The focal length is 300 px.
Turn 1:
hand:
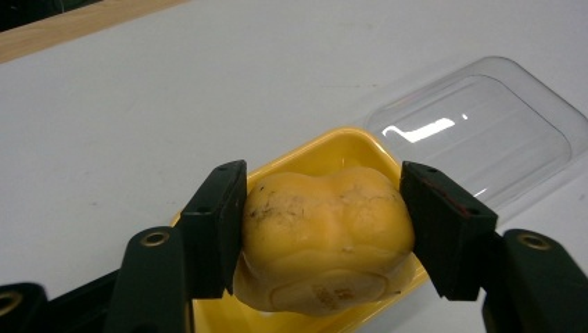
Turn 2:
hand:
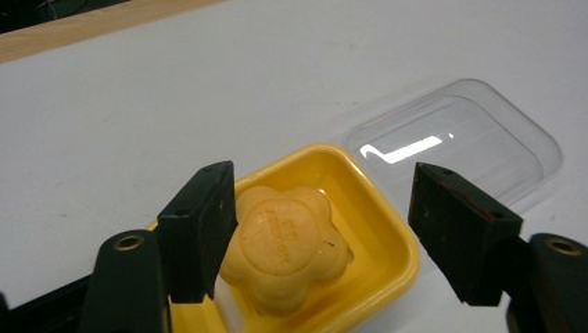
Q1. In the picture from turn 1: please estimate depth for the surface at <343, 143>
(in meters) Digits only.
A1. 0.178

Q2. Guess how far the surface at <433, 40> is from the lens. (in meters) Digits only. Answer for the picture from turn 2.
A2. 0.282

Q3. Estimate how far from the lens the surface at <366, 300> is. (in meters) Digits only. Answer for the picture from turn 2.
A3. 0.136

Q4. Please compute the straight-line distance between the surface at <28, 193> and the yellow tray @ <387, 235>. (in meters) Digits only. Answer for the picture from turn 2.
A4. 0.235

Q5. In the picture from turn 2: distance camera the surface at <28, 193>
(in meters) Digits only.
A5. 0.201

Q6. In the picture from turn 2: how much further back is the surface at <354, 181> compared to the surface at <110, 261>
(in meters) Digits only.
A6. 0.110

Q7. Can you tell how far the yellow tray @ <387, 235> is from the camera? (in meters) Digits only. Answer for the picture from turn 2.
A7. 0.159

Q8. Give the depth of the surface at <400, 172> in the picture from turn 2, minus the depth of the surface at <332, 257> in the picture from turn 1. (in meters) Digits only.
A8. 0.132

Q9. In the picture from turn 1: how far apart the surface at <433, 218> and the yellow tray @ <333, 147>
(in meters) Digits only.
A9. 0.104

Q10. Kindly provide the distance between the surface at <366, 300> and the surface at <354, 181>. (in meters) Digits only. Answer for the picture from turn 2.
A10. 0.063

